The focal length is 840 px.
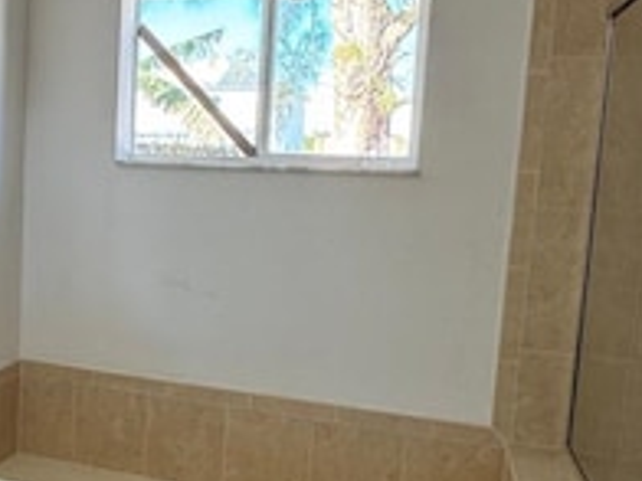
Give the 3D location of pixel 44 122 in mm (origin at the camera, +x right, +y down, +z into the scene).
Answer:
(-870, -375, 2535)

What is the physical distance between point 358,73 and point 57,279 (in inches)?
43.1

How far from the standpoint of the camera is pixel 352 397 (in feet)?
8.23

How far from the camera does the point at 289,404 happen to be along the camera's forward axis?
2.53 meters

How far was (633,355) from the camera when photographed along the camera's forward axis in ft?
6.69

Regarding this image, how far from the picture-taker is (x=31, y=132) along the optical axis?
100.0 inches

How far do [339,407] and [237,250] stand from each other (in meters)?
0.53

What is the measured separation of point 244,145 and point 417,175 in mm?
494

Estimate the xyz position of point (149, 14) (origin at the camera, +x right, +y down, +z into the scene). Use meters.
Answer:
(-0.53, -0.69, 2.54)

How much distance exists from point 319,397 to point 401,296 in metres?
0.37

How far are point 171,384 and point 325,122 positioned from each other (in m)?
0.90

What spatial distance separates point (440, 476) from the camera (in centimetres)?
248

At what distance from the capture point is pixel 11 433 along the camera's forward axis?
8.44 feet

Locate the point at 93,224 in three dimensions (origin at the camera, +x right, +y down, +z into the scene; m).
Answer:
(-0.71, -0.05, 2.55)

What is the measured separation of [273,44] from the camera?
8.24 ft

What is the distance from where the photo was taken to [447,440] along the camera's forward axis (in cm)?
248

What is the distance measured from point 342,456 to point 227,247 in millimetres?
680

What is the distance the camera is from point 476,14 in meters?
2.37
